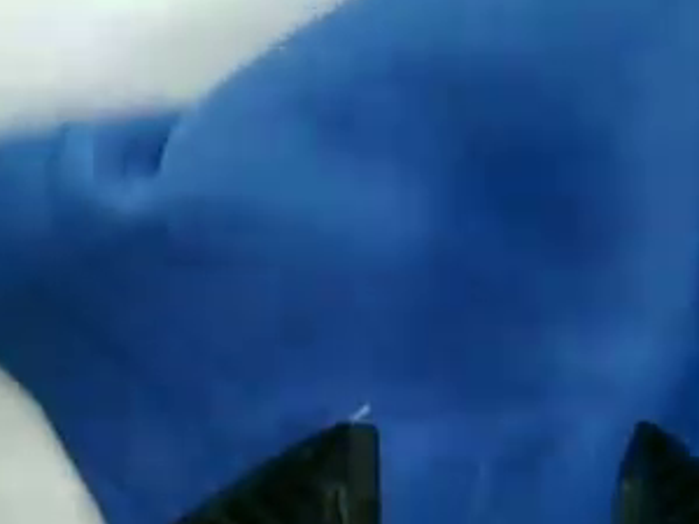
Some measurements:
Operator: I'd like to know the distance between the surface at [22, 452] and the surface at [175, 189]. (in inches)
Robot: 2.0 in
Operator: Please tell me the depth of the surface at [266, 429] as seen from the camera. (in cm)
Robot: 14.2 cm
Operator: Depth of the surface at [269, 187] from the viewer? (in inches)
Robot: 4.9 in
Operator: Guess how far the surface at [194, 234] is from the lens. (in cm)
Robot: 12.7 cm
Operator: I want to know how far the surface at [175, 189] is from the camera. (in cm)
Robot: 12.6 cm
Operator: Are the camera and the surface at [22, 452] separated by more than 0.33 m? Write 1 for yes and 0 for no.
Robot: 0
